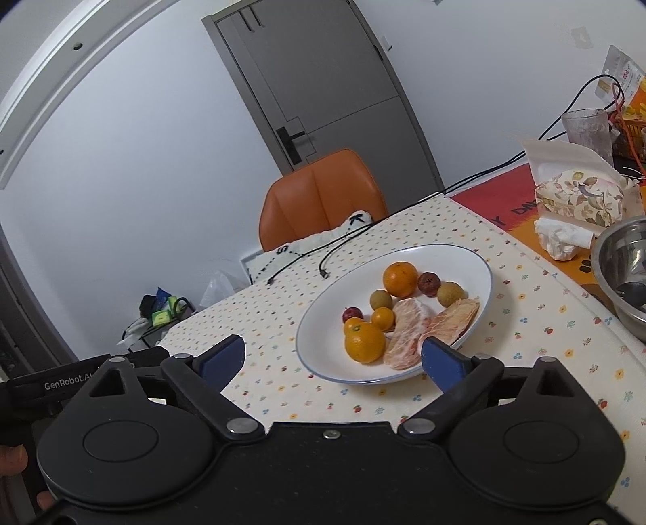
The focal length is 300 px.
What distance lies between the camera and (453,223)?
1.505 feet

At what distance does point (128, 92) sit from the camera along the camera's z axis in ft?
4.624

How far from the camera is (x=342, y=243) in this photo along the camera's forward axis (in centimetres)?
60.6

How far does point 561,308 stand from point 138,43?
239.7cm

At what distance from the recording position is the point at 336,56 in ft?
4.841

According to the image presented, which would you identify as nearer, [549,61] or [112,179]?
[549,61]

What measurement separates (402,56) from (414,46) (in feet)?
0.625

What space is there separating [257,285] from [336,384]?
0.403 meters

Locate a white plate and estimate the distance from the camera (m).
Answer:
(461, 259), 0.303 m

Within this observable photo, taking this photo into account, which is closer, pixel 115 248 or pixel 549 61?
pixel 549 61

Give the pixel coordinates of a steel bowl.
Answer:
(623, 266)

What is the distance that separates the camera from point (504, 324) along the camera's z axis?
23.8 centimetres

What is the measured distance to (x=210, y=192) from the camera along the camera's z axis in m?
1.729

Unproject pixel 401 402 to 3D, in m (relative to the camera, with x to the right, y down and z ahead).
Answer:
(0.057, 0.111, 0.225)

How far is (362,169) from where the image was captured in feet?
2.903

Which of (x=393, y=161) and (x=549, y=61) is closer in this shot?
(x=549, y=61)

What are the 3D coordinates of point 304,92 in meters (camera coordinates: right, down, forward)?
(-0.162, -1.013, 1.548)

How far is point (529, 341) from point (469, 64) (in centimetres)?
109.1

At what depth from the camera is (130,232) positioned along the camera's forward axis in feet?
5.771
